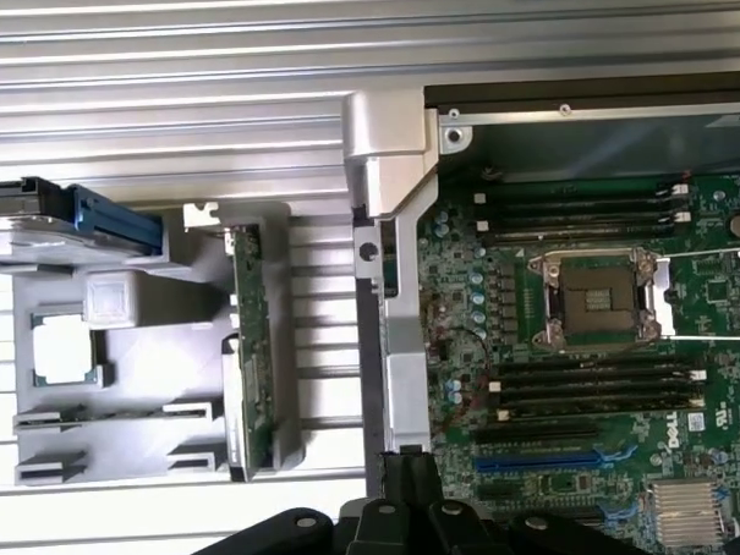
pixel (x=308, y=344) depth (from camera) (centimetres) ... 38
pixel (x=377, y=86) depth (from camera) (centimetres) ... 39
pixel (x=606, y=132) depth (from camera) (centimetres) ... 25
pixel (x=209, y=504) depth (from camera) (centimetres) ... 37
pixel (x=475, y=220) depth (from camera) (centimetres) ... 35
pixel (x=212, y=412) depth (from camera) (centimetres) ... 35
